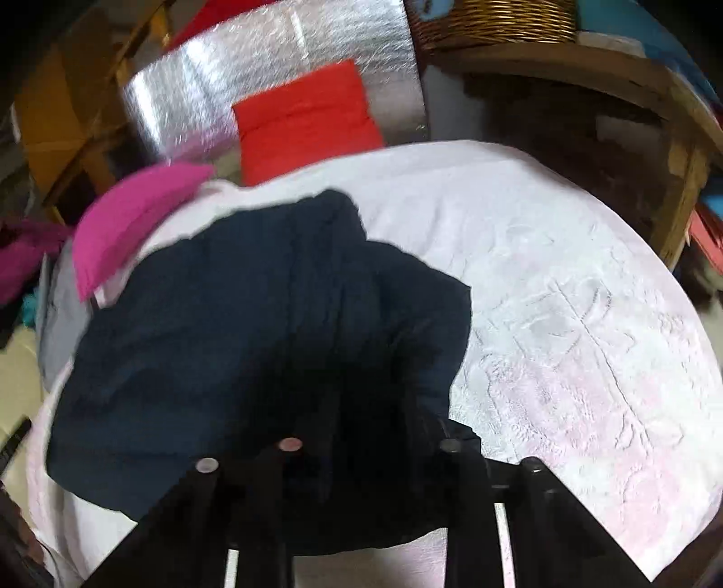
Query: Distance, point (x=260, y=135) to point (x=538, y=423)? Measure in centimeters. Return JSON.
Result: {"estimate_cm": 88.8}
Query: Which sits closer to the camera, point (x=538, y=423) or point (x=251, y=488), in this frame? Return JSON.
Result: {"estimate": "point (x=251, y=488)"}
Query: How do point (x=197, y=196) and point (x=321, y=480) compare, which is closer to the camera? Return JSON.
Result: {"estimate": "point (x=321, y=480)"}
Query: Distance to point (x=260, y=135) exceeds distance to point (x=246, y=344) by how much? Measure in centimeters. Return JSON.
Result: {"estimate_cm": 49.0}
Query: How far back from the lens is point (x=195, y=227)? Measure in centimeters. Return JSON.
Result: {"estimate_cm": 49.2}
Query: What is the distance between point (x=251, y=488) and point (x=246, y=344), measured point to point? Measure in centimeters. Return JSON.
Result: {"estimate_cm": 11.6}
